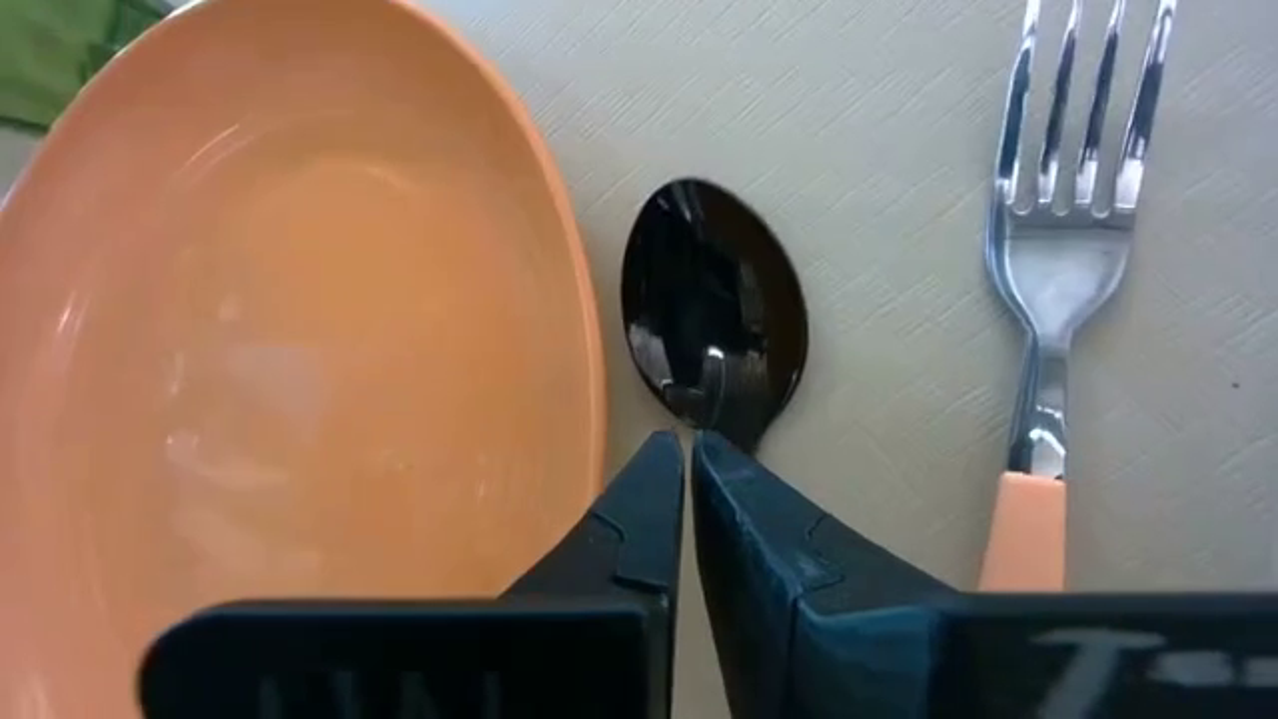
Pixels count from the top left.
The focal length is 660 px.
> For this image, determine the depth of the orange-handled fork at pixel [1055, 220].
12.7 centimeters
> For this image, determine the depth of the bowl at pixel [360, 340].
18.4 centimeters
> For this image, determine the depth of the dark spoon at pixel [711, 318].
14.5 centimeters
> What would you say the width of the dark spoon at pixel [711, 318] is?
4.6 centimeters
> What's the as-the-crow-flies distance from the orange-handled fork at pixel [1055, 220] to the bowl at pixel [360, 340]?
17.2 centimeters
